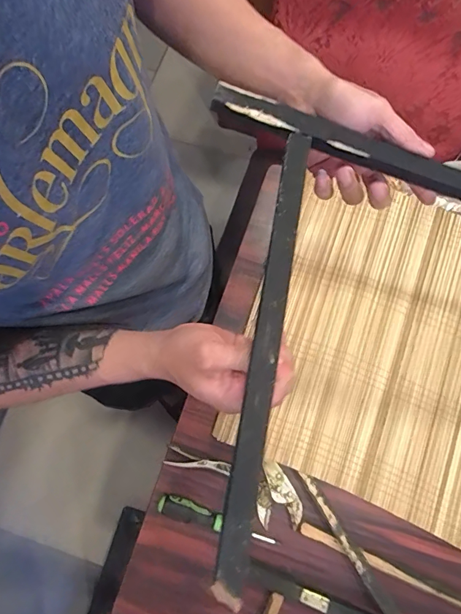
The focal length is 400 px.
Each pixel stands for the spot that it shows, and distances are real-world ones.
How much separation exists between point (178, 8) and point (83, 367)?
34.7cm

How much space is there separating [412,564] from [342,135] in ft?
2.004

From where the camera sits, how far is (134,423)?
134.6 cm

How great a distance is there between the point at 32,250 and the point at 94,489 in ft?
4.145

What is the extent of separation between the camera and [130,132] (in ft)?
0.991

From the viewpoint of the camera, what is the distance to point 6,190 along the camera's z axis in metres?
0.231

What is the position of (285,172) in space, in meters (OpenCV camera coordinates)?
(0.043, -0.105, 0.310)

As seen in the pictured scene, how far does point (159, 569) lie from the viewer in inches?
23.56

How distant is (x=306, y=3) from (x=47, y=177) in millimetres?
757

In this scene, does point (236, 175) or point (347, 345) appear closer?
point (347, 345)

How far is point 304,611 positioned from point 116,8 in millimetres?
722

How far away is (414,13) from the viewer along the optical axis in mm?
720

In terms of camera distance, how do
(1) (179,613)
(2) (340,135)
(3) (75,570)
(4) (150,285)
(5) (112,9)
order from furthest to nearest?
(3) (75,570) → (1) (179,613) → (4) (150,285) → (2) (340,135) → (5) (112,9)

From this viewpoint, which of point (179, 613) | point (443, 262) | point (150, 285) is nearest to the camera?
point (150, 285)

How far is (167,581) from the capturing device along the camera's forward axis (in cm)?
59.6

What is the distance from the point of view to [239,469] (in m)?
0.251

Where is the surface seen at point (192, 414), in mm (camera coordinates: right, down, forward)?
(-62, 177, 648)

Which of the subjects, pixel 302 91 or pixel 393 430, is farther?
pixel 393 430

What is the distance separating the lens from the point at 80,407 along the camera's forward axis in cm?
136.0

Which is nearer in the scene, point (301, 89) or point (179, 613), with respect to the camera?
point (301, 89)

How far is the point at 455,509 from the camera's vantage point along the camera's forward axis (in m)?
0.596

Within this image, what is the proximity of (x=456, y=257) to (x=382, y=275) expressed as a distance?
0.447ft

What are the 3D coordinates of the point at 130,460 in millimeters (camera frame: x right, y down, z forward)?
(-334, 513, 1313)
